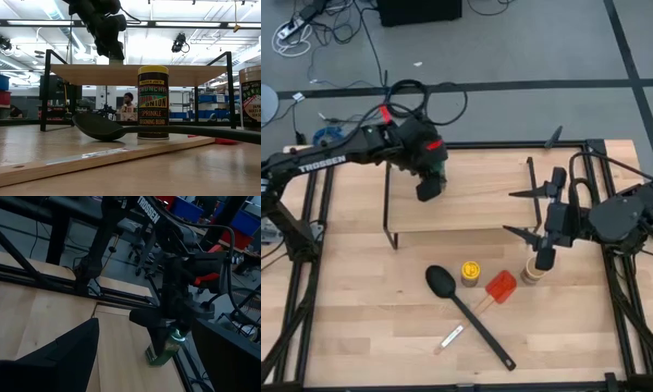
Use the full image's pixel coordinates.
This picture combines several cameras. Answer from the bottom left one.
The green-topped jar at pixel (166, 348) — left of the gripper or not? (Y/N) N
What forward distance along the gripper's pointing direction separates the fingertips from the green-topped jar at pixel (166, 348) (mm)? Approx. 227 mm.
